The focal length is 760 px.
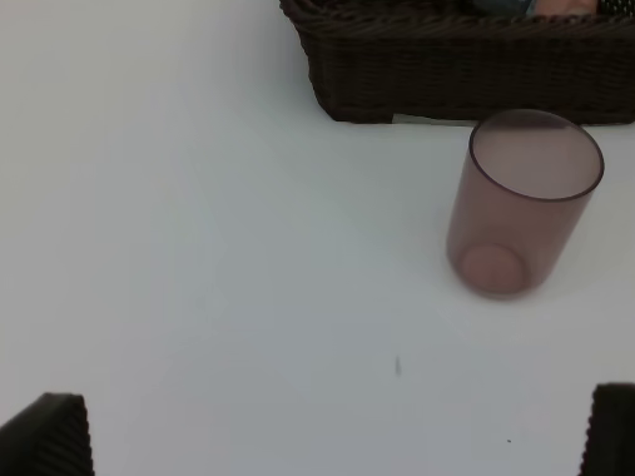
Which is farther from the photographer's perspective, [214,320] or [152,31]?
[152,31]

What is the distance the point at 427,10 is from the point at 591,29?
201mm

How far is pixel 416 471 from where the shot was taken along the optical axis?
1.239 ft

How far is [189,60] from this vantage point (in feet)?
1.879

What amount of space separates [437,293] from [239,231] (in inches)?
4.98

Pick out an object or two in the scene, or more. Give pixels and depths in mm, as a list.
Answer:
- mauve cup (522, 204): 377 mm

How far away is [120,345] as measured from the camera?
41.4 cm

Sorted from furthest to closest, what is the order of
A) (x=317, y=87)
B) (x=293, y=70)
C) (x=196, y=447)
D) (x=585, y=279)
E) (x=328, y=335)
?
(x=293, y=70) → (x=317, y=87) → (x=585, y=279) → (x=328, y=335) → (x=196, y=447)

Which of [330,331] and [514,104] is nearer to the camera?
[330,331]

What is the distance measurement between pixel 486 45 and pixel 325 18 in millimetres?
102

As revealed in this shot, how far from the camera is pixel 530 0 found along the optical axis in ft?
1.830

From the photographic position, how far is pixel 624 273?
464 mm

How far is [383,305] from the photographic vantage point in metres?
0.440

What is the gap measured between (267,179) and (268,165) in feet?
0.043

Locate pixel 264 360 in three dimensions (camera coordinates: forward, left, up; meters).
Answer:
(0.413, 0.029, -0.066)

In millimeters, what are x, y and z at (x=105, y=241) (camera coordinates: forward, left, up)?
(459, 127, -2)

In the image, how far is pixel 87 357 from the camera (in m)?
0.408

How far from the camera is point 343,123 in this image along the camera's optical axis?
538 millimetres
